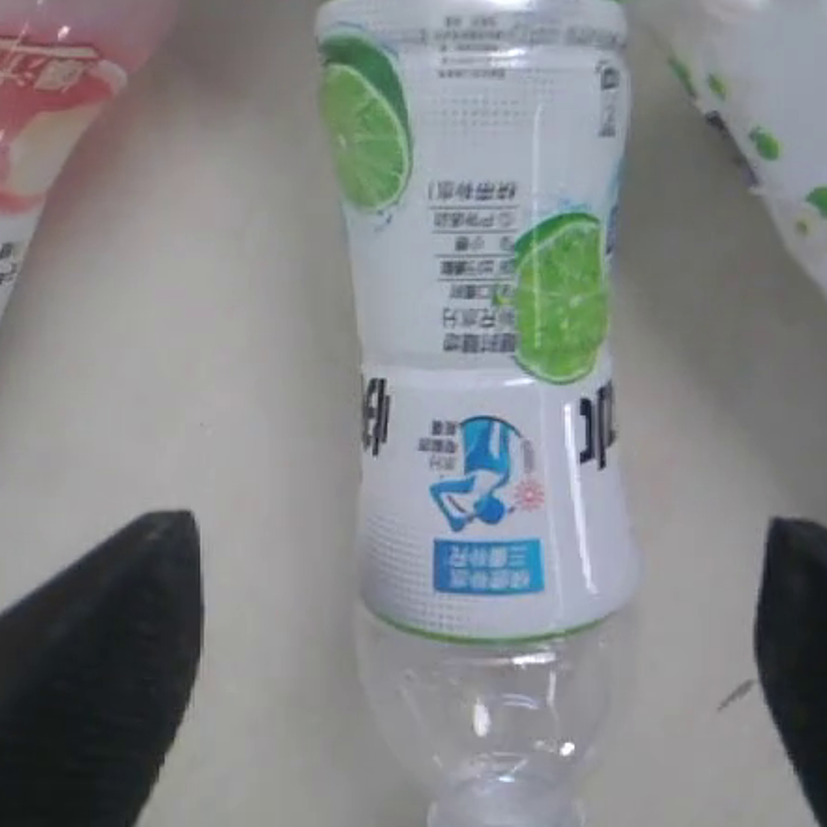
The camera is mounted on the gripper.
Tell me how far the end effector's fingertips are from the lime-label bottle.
The fingertips are 7.2 cm from the lime-label bottle.
